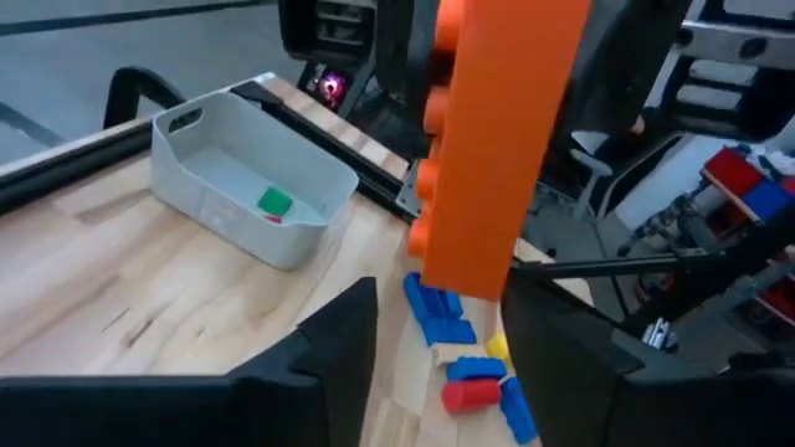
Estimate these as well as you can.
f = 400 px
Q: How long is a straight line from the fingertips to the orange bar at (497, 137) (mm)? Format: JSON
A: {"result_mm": 47}
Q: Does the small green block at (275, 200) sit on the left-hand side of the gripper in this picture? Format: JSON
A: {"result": true}
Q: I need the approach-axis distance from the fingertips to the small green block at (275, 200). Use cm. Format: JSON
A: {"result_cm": 37.3}
